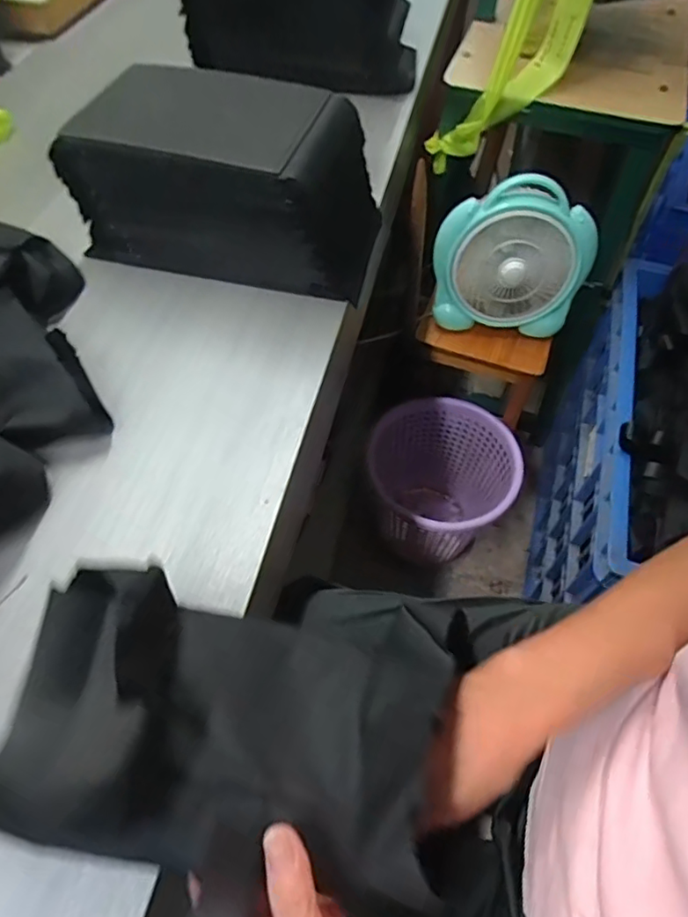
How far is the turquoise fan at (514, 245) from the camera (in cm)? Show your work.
Endpoints: (432, 254), (597, 254)
Real size: about 26.0 cm
Apparent size = 597 - 432 = 165 px
Focal length: about 580 px
Depth = focal length * real size / apparent size = 580 * 26.0 / 165 = 91.4 cm
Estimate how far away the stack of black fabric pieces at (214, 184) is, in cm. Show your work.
Endpoints: (49, 155), (380, 211)
Real size: about 34.5 cm
Apparent size = sqrt((380 - 49)^2 + (211 - 155)^2) = 336 px
Depth = focal length * real size / apparent size = 580 * 34.5 / 336 = 59.6 cm
